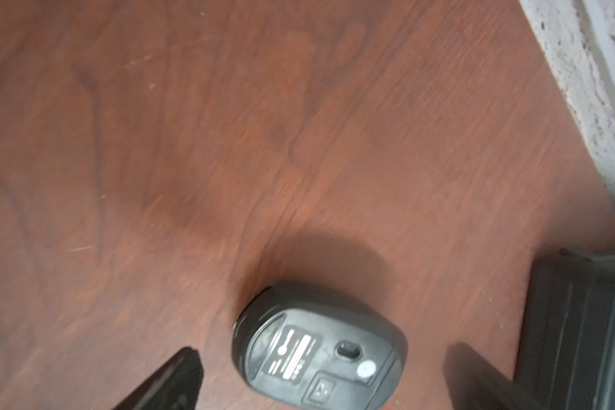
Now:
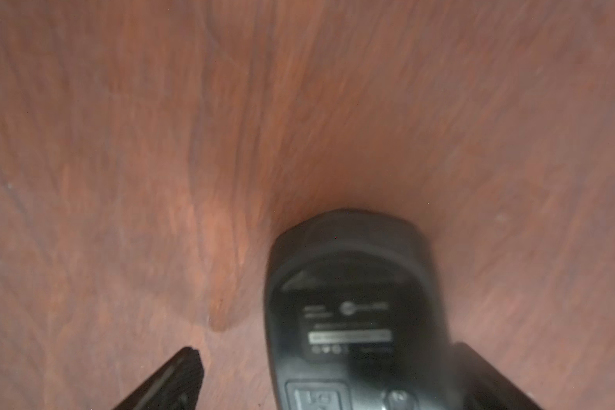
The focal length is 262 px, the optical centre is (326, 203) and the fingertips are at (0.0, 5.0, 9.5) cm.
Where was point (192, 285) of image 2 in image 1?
[213, 299]
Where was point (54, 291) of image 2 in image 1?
[87, 287]
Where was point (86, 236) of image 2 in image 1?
[146, 247]
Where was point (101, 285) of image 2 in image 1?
[136, 289]
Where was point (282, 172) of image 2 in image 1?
[301, 236]
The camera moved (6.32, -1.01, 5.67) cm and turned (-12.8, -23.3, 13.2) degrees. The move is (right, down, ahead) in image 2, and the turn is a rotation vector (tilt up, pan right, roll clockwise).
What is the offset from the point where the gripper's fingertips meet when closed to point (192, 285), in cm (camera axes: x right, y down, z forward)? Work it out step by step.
In image 1: (213, 299)
Lens distortion: small
Without the rotation = (213, 299) rotated by (12.8, 23.3, -13.2) degrees = (343, 241)
Parallax in x = 343 − 192 = 151 px
Pixels from centre = 343 − 326 = 17 px
Depth = (focal length × move right − pixels from centre × move ahead) ÷ parallax = (262 × 6.32 − 17 × 5.67) ÷ 151 = (1655.84 − 96.39) ÷ 151 = 1559.45 ÷ 151 = 10.3 cm
Right of the camera ≈ -5.3 cm
Down from the camera ≈ 3.0 cm
Offset = (right, down, depth) − fingertips = (-5.3, 3.0, 10.3) − (0.0, 5.0, 9.5) = (-5.3, -2.0, 0.8) cm
Between the fingers? no
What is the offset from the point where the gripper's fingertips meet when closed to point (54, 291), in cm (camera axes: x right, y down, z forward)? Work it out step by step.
In image 1: (87, 287)
Lens distortion: small
Without the rotation = (87, 287) rotated by (12.8, 23.3, -13.2) degrees = (254, 244)
Parallax in x = 254 − 54 = 200 px
Pixels from centre = 254 − 326 = -72 px
Depth = (focal length × move right − pixels from centre × move ahead) ÷ parallax = (262 × 6.32 − (-72) × 5.67) ÷ 200 = (1655.84 − (-408.24)) ÷ 200 = 2064.08 ÷ 200 = 10.3 cm
Right of the camera ≈ -10.7 cm
Down from the camera ≈ 3.2 cm
Offset = (right, down, depth) − fingertips = (-10.7, 3.2, 10.3) − (0.0, 5.0, 9.5) = (-10.7, -1.8, 0.8) cm
Between the fingers? no
